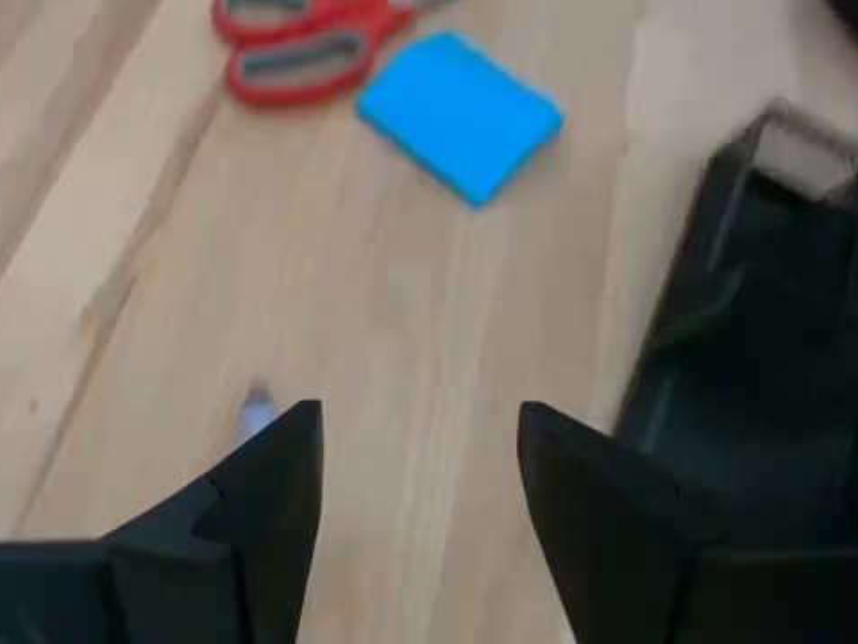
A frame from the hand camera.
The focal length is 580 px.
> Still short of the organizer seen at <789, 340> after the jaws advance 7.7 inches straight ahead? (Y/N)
N
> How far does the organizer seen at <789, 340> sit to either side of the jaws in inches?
right 6.2 inches
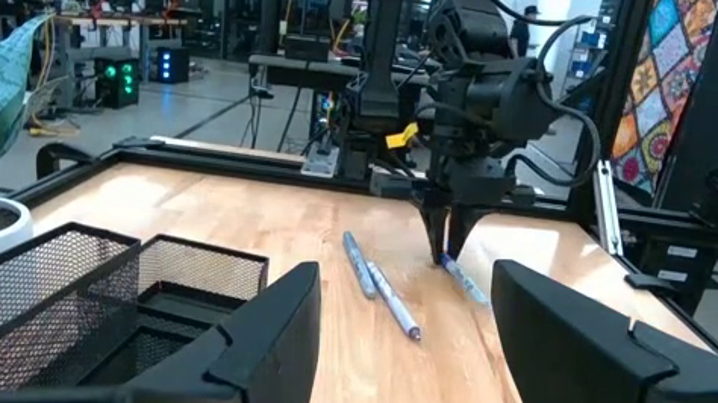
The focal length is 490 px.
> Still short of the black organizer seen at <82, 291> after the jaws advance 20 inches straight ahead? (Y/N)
N
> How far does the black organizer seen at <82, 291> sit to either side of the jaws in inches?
left 7.5 inches
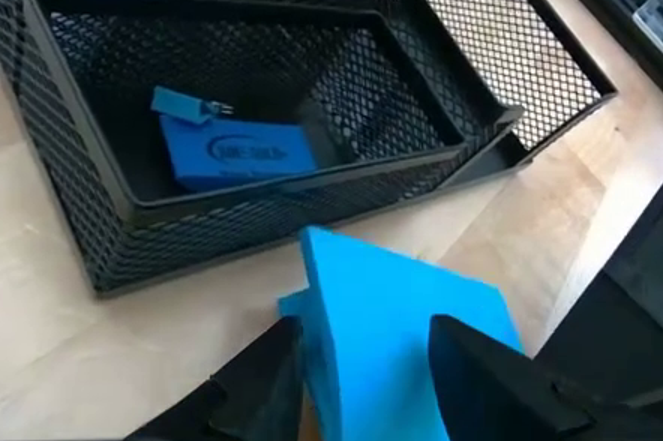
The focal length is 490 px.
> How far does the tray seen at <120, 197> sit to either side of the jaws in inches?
left 1.7 inches
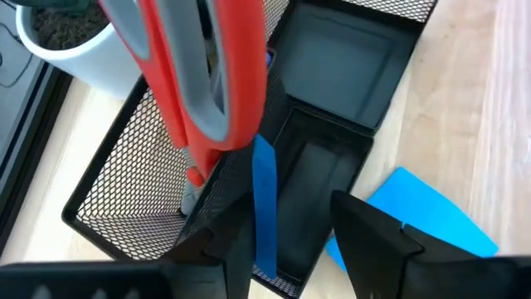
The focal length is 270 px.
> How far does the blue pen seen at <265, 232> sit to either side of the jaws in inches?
left 0.4 inches
